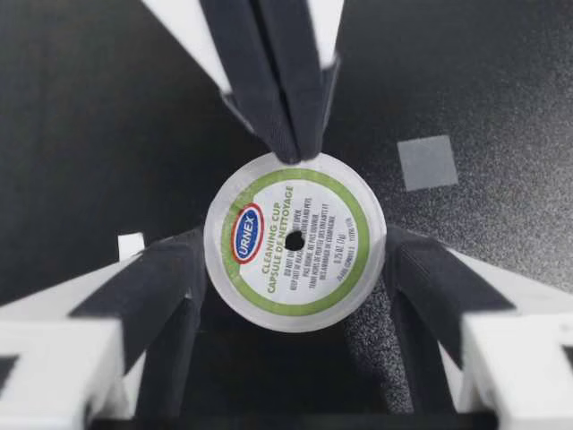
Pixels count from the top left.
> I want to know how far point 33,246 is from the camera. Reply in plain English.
19 cm from the camera.
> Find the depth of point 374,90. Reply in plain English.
Roughly 20 cm.
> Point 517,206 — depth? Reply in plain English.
19 cm or so.
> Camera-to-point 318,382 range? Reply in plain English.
Approximately 18 cm.
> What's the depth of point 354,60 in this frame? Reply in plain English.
That's 20 cm.
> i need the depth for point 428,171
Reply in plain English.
It's 19 cm away.
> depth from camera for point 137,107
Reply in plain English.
About 20 cm.
